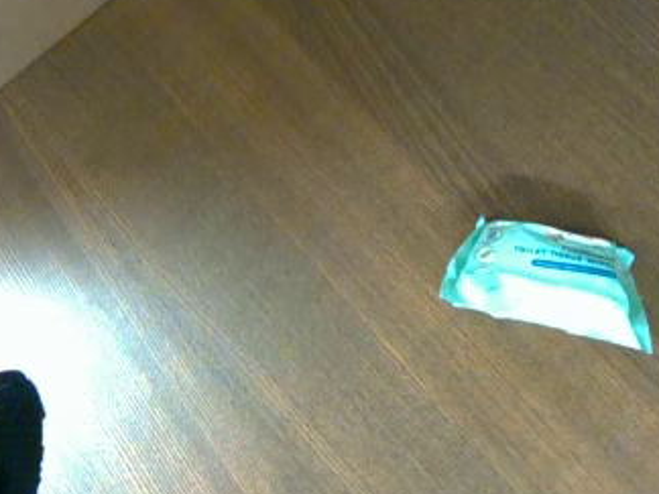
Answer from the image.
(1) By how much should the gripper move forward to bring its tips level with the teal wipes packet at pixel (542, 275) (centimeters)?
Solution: Roughly 25.4 cm
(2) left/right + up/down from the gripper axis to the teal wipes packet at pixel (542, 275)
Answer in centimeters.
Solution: 7.8 cm right, 15.3 cm down
